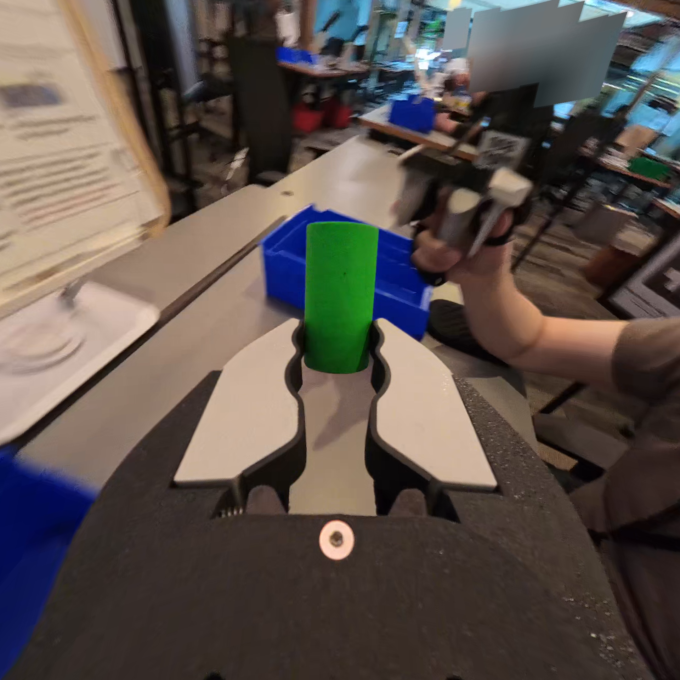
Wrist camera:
* **nearer item, the surface at (582, 307) vs the surface at (545, 450):** The surface at (545, 450)
* **the surface at (391, 236) distance from viewpoint:** 0.58 metres
* **the surface at (419, 24) observed depth:** 4.77 metres
* **the surface at (485, 356) distance from viewpoint:** 0.53 metres
* **more distant: the surface at (215, 205) or the surface at (422, 64):** The surface at (422, 64)
* **the surface at (215, 205) → the surface at (485, 356) length:** 0.70 metres
